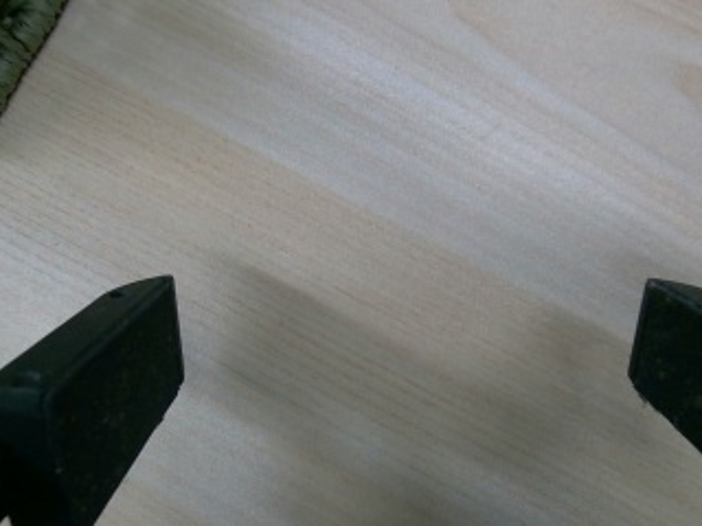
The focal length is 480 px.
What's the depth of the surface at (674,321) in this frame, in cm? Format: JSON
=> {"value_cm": 7.7}
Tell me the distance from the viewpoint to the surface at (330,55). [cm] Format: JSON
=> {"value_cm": 11.7}
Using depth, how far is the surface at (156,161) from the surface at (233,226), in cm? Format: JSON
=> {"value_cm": 2.5}
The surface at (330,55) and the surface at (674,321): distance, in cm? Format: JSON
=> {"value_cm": 9.3}
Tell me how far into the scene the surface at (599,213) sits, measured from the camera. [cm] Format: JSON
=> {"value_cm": 11.1}
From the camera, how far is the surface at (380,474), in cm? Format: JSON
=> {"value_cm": 11.0}
